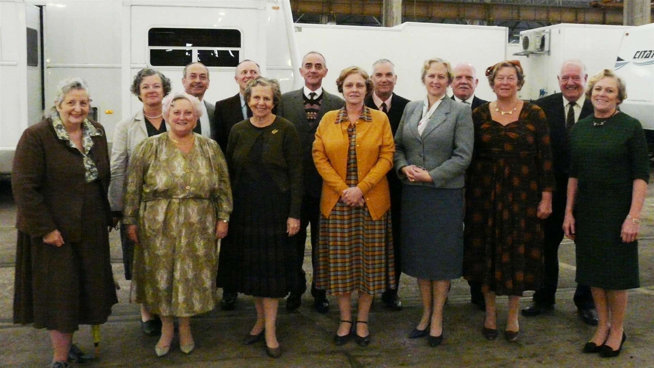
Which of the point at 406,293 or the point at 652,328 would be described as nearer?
the point at 652,328

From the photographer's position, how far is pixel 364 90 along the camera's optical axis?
4.07 m

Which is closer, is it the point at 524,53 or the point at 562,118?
the point at 562,118

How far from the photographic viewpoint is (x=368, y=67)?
11.6 metres

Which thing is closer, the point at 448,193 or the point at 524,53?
the point at 448,193

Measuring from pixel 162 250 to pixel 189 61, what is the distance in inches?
182

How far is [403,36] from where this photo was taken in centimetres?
1162

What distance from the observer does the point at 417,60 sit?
38.4ft

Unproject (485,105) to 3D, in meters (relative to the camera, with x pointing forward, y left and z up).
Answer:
(4.23, -1.05, 0.51)

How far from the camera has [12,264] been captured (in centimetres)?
598

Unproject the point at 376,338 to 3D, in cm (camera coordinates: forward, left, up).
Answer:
(422, -33, -101)

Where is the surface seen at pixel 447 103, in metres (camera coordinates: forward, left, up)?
(4.10, -0.77, 0.51)

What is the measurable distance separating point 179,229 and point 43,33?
5.58 metres

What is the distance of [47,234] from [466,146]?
247cm

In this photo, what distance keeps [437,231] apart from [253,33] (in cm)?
469

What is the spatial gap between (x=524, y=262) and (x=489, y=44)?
8669 mm

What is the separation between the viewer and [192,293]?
378cm

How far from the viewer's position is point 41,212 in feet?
11.1

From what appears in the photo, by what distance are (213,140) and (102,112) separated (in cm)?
484

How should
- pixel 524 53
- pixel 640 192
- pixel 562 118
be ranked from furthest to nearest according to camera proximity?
pixel 524 53 → pixel 562 118 → pixel 640 192

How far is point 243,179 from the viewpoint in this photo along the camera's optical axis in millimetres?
3955

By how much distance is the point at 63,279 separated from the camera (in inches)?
138

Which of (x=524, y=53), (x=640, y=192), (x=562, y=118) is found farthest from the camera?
(x=524, y=53)
